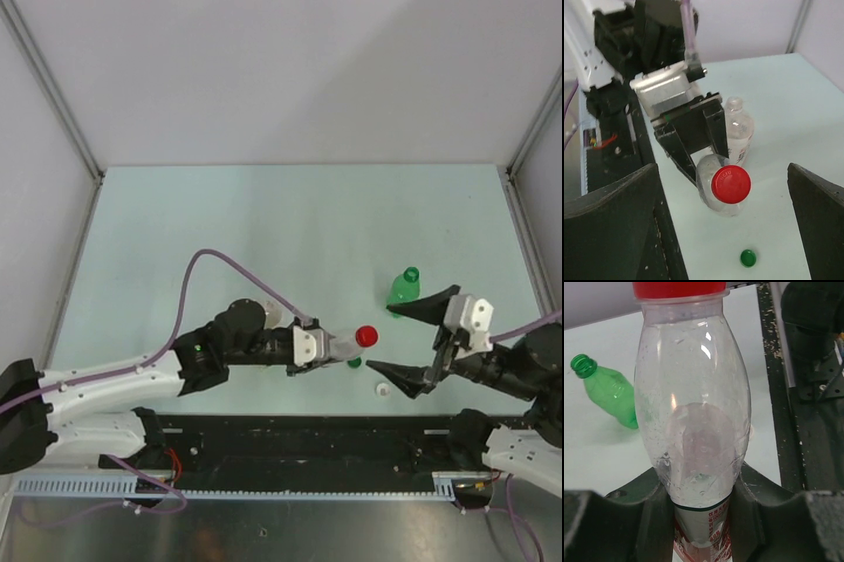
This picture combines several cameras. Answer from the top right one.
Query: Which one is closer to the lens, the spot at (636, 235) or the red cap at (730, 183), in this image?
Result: The spot at (636, 235) is nearer.
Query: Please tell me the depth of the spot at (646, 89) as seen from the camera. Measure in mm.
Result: Looks like 181 mm.
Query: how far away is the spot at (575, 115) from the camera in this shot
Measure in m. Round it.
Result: 0.65 m.
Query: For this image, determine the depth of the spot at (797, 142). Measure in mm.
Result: About 618 mm from the camera.
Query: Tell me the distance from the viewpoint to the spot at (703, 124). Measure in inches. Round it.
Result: Approximately 10 in.
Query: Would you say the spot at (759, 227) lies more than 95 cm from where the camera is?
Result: nope
